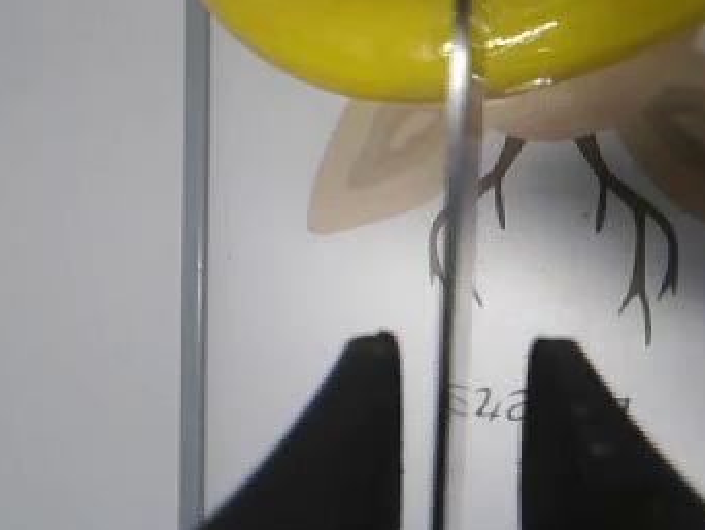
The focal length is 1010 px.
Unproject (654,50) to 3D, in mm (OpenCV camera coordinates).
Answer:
(81, -57, 263)

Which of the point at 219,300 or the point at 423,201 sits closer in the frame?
the point at 423,201

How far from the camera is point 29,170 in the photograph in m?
0.326

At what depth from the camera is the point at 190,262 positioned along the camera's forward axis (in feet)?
1.015

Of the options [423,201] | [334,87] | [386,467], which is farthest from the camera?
[423,201]

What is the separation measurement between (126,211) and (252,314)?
0.052 meters

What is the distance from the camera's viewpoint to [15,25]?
1.054 ft

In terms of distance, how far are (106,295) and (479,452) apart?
12.4cm

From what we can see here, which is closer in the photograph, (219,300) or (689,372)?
(689,372)

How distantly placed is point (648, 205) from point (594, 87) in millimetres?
35

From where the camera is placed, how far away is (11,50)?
0.323 metres

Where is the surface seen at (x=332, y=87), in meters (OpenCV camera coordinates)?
(-0.005, -0.046, 0.263)

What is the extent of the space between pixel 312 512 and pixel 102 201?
251 mm

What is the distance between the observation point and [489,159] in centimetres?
27.9

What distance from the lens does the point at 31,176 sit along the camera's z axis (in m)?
0.326

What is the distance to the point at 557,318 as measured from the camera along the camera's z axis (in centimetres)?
28.0

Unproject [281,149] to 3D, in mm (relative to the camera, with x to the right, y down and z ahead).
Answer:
(-21, -34, 296)

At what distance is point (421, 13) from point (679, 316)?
0.107 meters

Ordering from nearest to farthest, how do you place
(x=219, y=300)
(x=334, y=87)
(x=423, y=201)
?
(x=334, y=87) < (x=423, y=201) < (x=219, y=300)

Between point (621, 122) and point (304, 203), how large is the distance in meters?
0.094

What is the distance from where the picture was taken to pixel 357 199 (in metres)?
0.292

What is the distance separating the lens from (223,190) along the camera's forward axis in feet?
0.995

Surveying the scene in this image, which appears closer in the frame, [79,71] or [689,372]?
[689,372]
